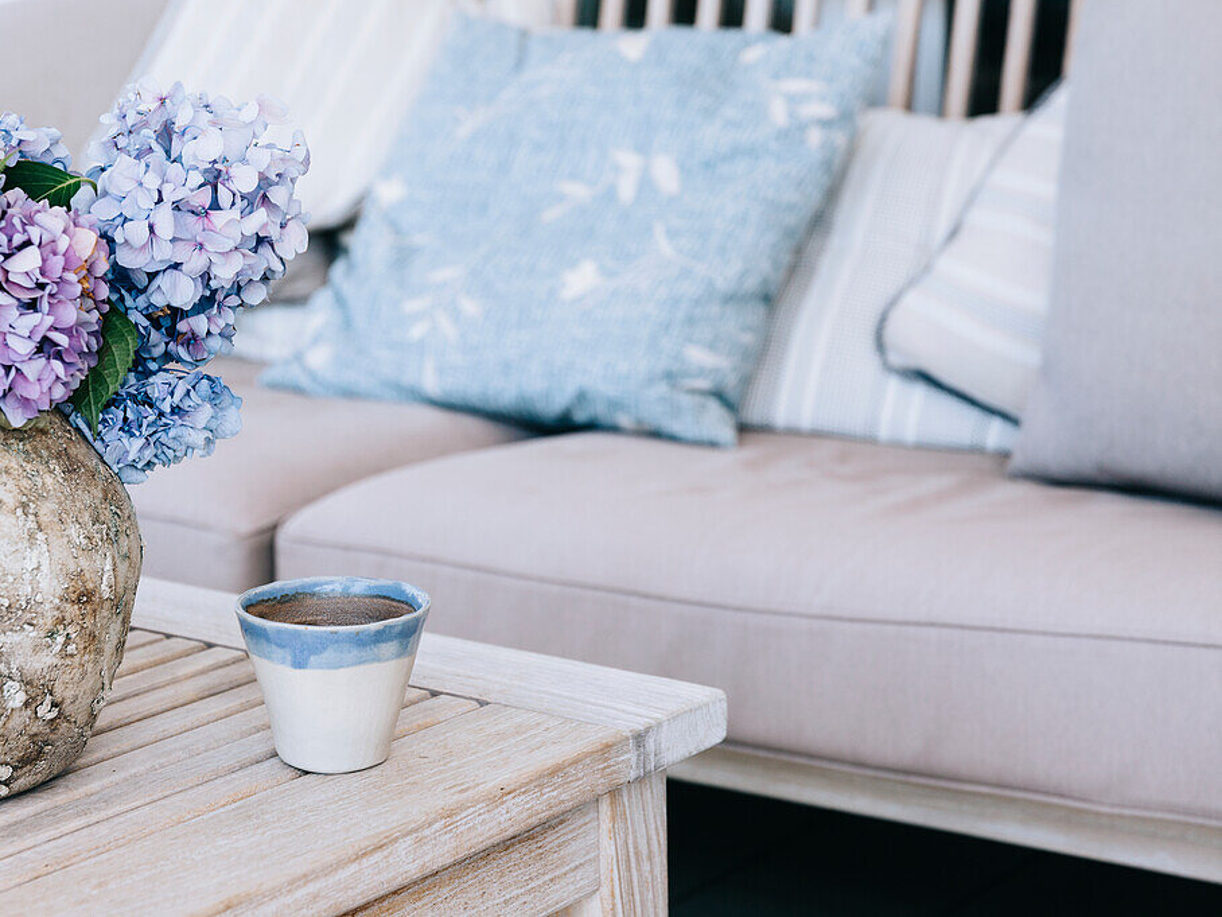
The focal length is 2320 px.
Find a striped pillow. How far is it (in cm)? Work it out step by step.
Location: (866, 282)
Opposite edges: (836, 432), (922, 116)
Size in pixels = √((922 − 836)² + (432 − 116)²) = 327 px
Actual size ≈ 29.5 cm
Distance from the camera = focal length × actual size ÷ size in pixels = 2320 × 29.5 ÷ 327 = 209.3 cm
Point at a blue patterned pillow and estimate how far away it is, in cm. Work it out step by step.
Location: (591, 224)
Opposite edges: (272, 384), (880, 59)
Size in pixels = √((880 − 272)² + (384 − 59)²) = 689 px
Actual size ≈ 61.3 cm
Distance from the camera = focal length × actual size ÷ size in pixels = 2320 × 61.3 ÷ 689 = 206.4 cm
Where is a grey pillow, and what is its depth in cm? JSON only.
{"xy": [28, 57], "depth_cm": 243.4}
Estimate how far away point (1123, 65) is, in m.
1.820
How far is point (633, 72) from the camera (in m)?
2.127
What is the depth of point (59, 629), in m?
1.231
